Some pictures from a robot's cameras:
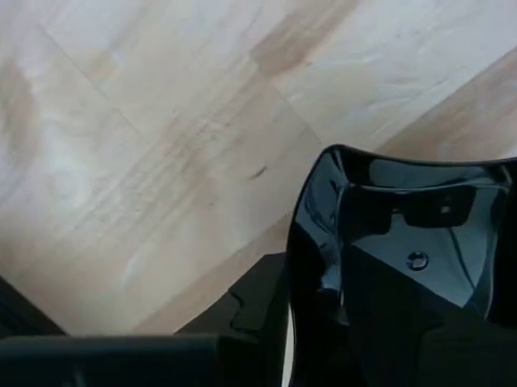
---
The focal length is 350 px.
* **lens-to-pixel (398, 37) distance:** 0.104 m
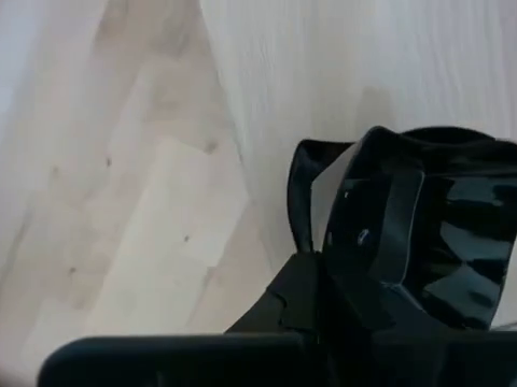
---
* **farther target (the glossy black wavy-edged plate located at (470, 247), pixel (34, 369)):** pixel (34, 369)
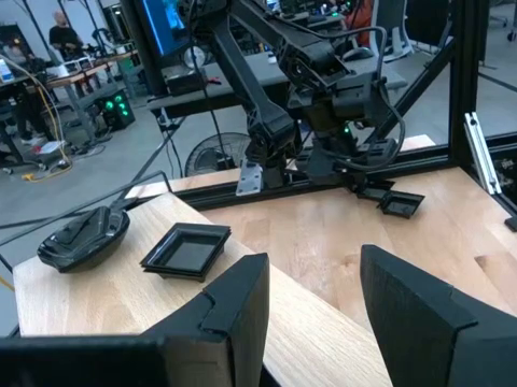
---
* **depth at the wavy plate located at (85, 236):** 0.617 m
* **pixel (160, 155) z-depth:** 3.470 m
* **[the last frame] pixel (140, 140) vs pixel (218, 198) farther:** pixel (140, 140)
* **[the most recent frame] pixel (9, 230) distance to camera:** 2.815 m
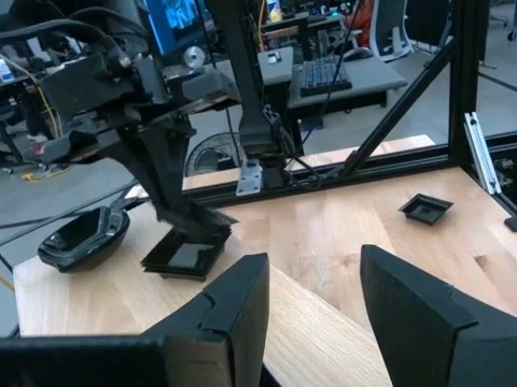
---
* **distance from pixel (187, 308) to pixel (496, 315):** 0.058 m
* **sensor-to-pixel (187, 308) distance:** 0.069 m
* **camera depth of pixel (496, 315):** 0.059 m
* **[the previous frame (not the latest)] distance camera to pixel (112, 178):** 3.230 m
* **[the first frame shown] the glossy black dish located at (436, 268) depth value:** 0.099 m
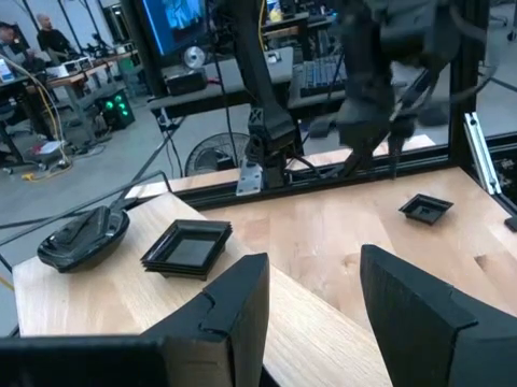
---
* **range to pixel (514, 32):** 4.295 m
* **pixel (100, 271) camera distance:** 0.590 m
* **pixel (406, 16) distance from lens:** 0.359 m
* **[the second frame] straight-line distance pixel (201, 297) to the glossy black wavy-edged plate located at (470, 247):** 0.279 m
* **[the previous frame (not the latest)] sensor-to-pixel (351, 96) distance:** 0.979 m
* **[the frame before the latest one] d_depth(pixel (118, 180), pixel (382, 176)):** 2.529 m
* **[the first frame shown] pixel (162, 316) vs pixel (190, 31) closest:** pixel (190, 31)
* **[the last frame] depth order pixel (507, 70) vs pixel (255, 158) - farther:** pixel (507, 70)
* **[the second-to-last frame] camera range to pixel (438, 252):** 0.463 m
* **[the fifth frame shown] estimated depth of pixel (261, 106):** 0.639 m
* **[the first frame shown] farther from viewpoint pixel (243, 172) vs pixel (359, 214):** pixel (243, 172)
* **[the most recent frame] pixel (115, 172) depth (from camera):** 3.351 m
